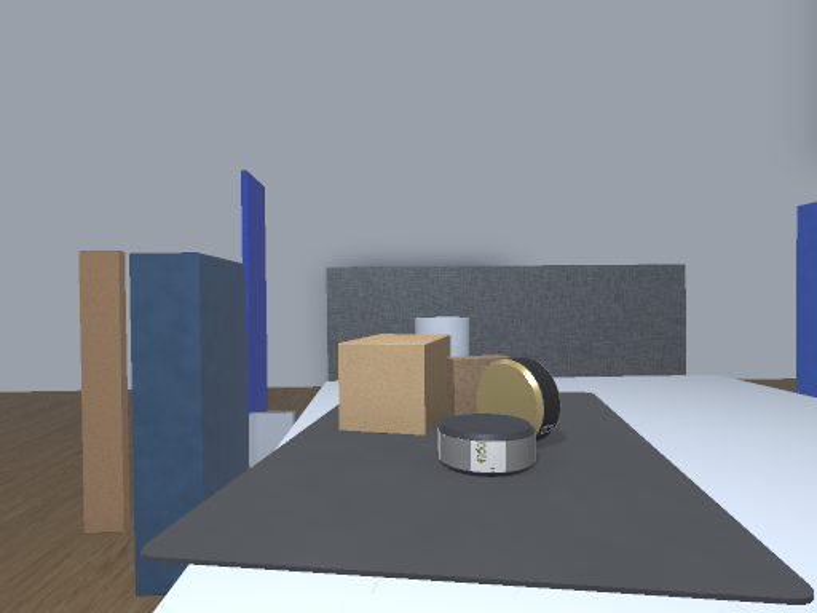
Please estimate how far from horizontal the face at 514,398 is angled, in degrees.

90

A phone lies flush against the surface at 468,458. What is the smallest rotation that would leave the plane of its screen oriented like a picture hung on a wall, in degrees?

0

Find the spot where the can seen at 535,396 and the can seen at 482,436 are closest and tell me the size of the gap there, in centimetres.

0.9

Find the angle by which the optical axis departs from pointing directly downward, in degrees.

89

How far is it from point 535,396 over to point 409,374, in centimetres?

13.9

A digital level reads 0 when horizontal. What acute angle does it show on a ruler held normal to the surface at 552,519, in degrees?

90

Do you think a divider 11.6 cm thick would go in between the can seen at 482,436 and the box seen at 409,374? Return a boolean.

false

